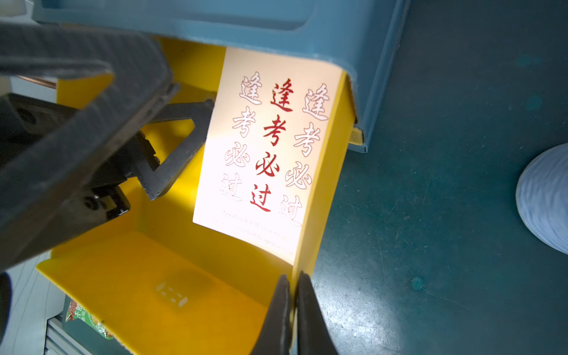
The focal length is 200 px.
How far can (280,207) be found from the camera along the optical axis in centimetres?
13.2

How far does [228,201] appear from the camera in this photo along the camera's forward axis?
144 mm

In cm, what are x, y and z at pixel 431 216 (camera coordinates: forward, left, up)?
(23.6, -17.1, -4.6)

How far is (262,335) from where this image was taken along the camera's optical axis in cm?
6.1

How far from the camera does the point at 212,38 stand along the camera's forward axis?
6.8cm

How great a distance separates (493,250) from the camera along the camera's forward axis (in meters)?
0.21

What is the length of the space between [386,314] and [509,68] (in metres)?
0.29

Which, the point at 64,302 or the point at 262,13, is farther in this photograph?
the point at 64,302

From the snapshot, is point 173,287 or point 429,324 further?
point 429,324

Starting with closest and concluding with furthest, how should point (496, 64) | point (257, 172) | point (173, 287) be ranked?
point (257, 172), point (173, 287), point (496, 64)

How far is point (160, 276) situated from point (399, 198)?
0.27 metres

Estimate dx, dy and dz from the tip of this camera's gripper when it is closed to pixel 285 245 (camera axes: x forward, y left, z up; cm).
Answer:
(3.7, 0.2, 0.7)

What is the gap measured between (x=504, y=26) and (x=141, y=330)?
1.385ft

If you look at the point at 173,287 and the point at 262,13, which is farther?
the point at 173,287

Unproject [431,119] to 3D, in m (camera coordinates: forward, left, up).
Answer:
(0.239, -0.173, 0.063)

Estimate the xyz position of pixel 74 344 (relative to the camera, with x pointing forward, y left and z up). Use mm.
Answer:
(492, 524, -388)

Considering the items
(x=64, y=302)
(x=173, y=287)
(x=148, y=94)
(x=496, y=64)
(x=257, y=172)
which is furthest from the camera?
(x=64, y=302)

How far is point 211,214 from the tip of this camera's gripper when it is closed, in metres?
0.08

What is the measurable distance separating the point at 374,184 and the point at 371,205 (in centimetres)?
2.6

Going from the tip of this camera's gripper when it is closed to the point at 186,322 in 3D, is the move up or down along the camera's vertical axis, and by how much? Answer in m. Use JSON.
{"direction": "down", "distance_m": 0.046}

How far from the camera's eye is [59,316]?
1.747ft

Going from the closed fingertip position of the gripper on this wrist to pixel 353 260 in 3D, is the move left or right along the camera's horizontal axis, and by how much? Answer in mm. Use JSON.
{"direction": "right", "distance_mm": 89}

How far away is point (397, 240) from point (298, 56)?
25.3 centimetres

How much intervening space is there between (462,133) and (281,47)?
261 mm

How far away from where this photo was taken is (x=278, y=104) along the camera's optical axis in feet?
0.42

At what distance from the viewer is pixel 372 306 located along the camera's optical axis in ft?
0.84

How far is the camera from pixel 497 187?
0.22m
